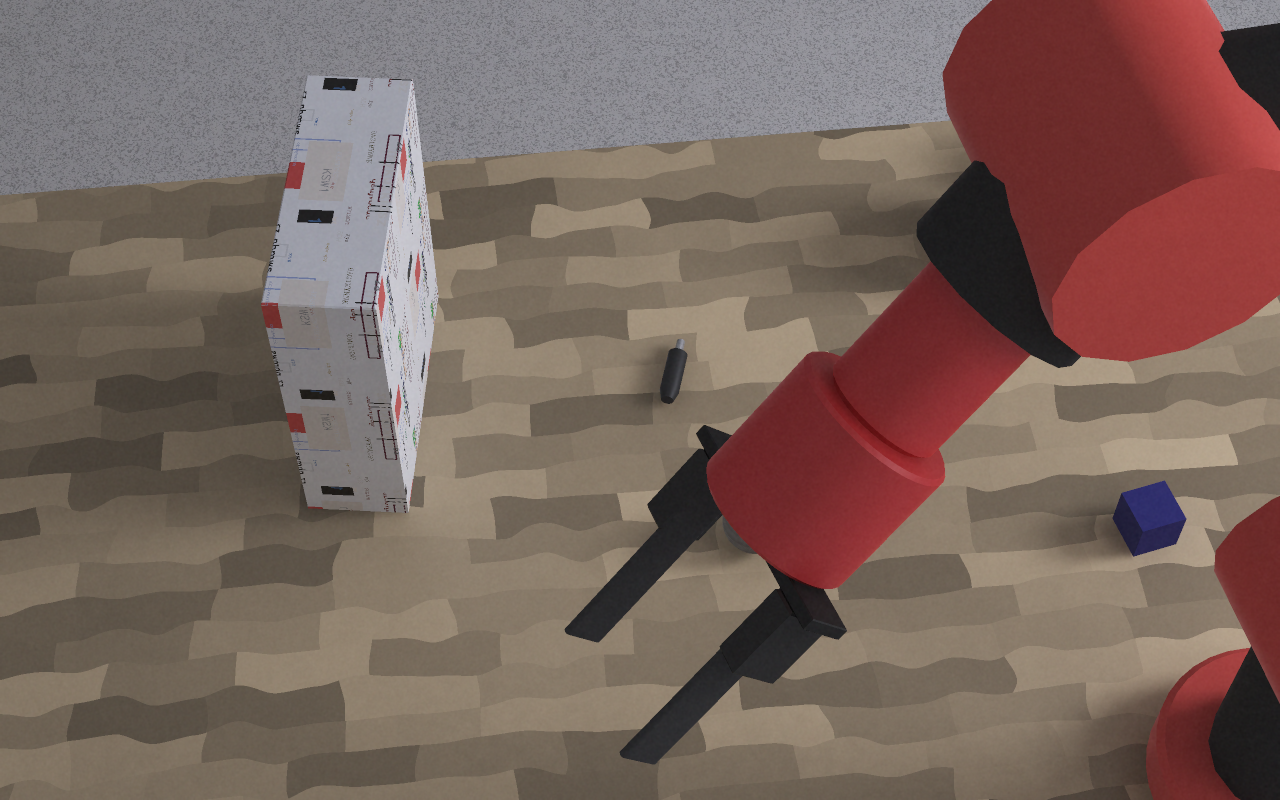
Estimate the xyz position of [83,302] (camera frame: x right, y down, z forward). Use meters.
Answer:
(-0.360, -0.063, 1.335)

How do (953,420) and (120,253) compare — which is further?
(120,253)

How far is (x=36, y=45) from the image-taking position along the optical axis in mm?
2369

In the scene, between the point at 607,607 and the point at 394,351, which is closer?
the point at 607,607

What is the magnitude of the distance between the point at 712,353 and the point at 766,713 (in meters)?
0.255

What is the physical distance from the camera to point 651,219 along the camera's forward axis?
4.524 ft

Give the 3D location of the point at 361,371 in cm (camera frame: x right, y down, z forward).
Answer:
(-15.2, -1.6, 112.6)

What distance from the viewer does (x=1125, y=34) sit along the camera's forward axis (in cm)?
70.5

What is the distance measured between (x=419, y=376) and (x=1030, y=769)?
43.2 centimetres

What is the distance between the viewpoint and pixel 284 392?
114.6 cm

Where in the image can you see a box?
[353, 293]

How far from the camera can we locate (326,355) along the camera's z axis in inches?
43.92

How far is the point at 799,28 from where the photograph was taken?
7.850 feet

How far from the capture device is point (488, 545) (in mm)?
1231

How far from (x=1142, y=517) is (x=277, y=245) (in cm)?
52.4

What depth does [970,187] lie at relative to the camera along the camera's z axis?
739mm

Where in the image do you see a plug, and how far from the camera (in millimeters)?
(673,372), 1291 millimeters

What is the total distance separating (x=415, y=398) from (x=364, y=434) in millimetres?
80

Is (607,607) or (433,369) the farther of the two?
(433,369)
